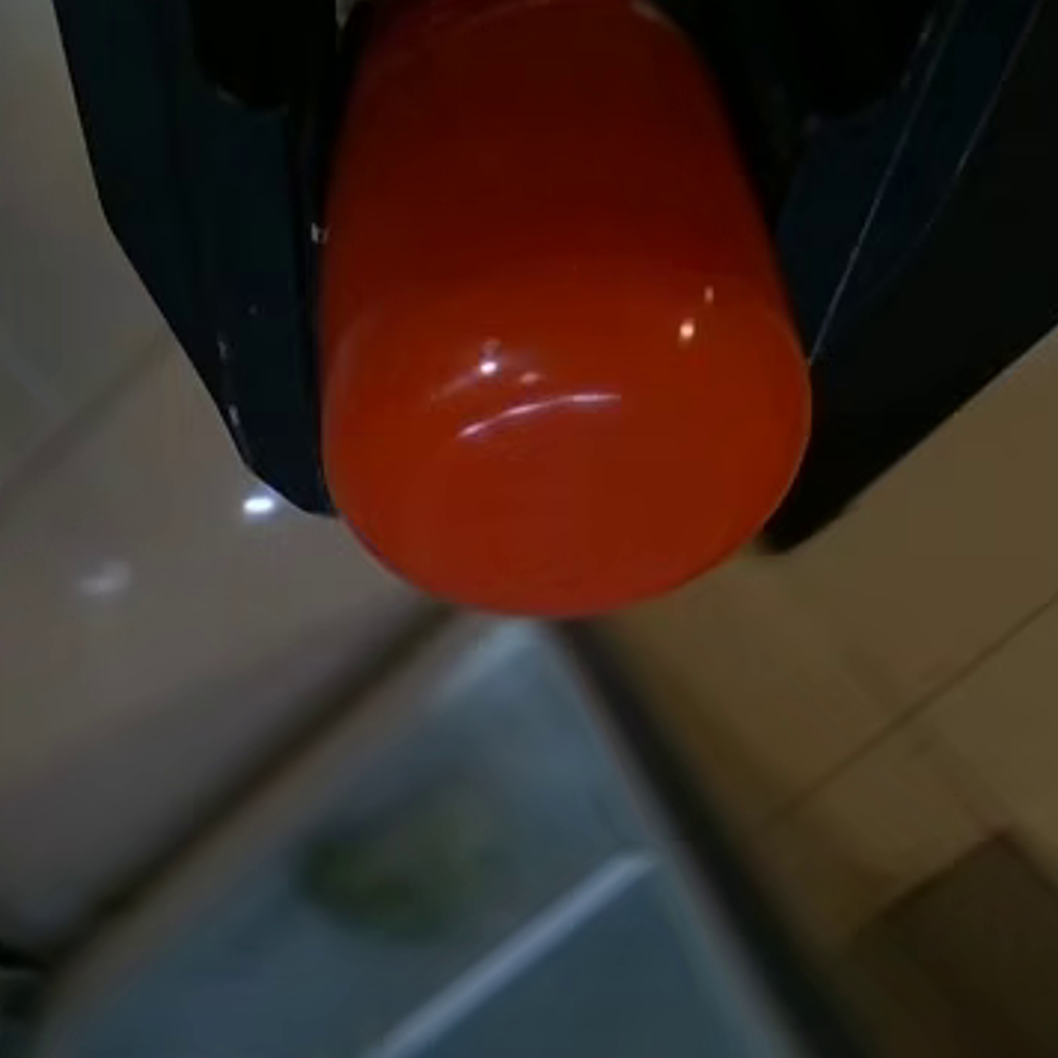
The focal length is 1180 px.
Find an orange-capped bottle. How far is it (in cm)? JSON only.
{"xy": [563, 307], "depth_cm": 5.8}
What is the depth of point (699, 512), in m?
0.066
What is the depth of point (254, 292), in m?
0.072
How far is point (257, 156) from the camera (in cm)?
6.6
